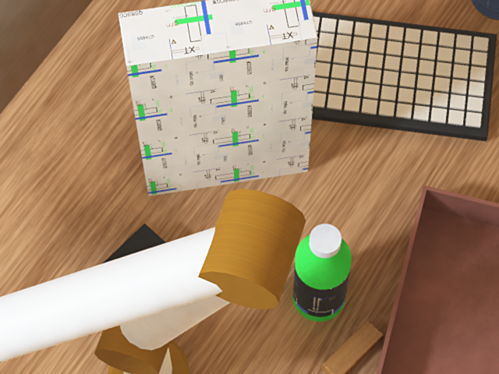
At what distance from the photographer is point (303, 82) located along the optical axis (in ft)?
4.713

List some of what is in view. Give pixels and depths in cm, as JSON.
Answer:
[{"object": "block", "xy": [353, 350], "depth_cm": 153.3}, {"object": "keyboard", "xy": [403, 76], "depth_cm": 165.7}]

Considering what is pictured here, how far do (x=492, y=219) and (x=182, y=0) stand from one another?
436 millimetres

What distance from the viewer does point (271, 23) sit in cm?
136.4

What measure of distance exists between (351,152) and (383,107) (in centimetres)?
6.1

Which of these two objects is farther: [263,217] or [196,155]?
[196,155]

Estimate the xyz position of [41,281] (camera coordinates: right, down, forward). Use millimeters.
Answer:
(-219, 100, 1581)

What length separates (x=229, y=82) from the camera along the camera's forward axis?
1411 mm

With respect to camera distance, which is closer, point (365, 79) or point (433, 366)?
point (433, 366)

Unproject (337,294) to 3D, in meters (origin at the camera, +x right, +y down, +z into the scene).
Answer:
(0.088, 0.107, 1.498)

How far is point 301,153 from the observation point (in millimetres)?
1583

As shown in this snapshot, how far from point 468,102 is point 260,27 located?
1.205 feet

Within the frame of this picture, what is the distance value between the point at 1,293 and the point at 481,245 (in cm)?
50.9

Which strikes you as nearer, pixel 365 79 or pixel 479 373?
pixel 479 373

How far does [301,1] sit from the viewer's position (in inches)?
54.07

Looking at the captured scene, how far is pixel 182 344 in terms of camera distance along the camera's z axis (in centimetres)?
155.3

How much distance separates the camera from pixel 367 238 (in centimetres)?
159.9

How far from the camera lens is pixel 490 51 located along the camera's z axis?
167.3 centimetres
